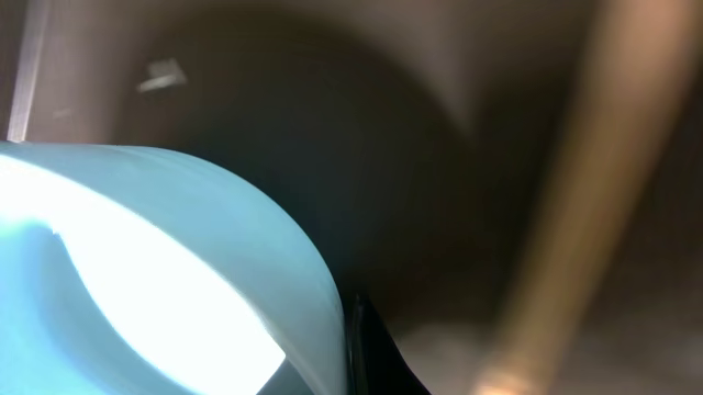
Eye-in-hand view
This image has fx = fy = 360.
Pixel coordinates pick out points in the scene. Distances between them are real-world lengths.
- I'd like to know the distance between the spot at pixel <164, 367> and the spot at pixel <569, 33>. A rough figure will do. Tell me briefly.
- 145 mm or so.
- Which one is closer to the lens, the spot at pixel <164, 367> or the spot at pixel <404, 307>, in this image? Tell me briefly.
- The spot at pixel <404, 307> is the nearer one.
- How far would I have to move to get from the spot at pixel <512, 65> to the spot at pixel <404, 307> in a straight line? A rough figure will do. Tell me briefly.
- 63 mm or so.
